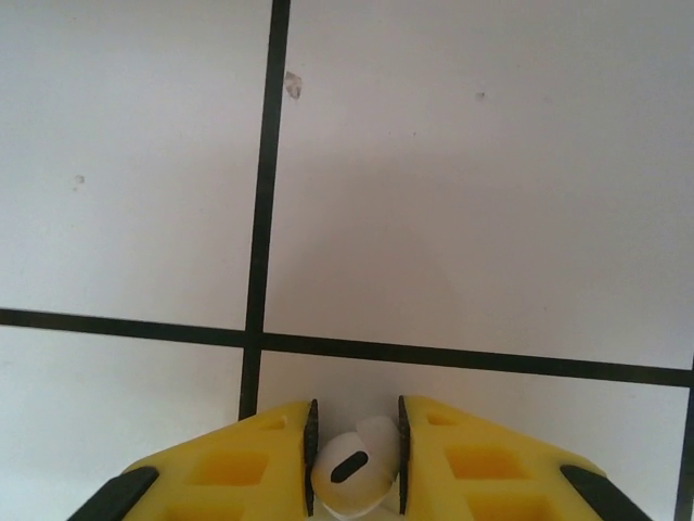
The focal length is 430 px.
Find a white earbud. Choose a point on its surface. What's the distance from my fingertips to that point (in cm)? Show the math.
Where the fingertips would meet: at (356, 423), depth ≈ 9.3 cm
White earbud: at (349, 472), depth ≈ 7.9 cm
Ahead = object depth − fingertip depth = 7.9 − 9.3 = -1.4 cm
Right of the fingertips ≈ -0.2 cm
Down from the fingertips ≈ 0.4 cm
Total distance = √(ahead² + right² + down²) = √((-1.4)² + (-0.2)² + 0.4²) = 1.5 cm
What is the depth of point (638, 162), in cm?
9.3
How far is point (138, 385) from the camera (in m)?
0.095
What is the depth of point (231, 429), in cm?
7.6
